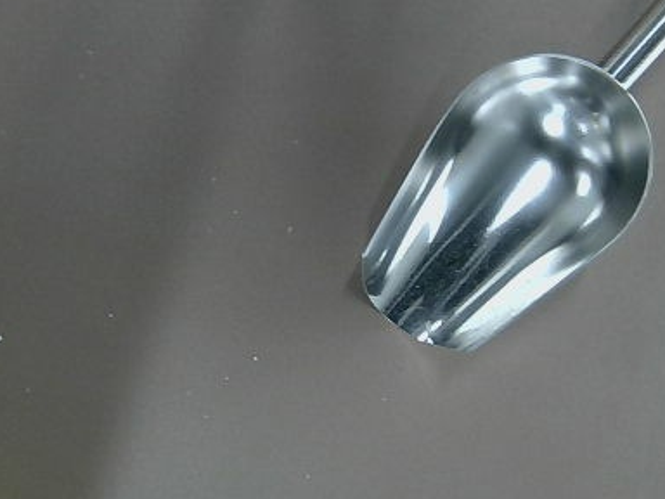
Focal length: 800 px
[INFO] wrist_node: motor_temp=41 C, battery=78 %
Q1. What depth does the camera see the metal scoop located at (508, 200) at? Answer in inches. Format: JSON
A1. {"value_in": 14.7}

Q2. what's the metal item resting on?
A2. The scoop is lying on a plain grey-brown surface.

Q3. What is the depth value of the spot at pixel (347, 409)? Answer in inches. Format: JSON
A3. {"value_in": 15.2}

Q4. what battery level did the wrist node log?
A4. The wrist node logged a battery level of 78 %.

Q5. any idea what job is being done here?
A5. possibly picking up a scoop, though no action is visible

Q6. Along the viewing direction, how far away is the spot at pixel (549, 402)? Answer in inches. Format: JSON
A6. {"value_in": 15.7}

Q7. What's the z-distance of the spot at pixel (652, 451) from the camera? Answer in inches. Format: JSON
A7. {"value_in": 15.9}

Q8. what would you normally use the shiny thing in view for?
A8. scooping dry or loose goods

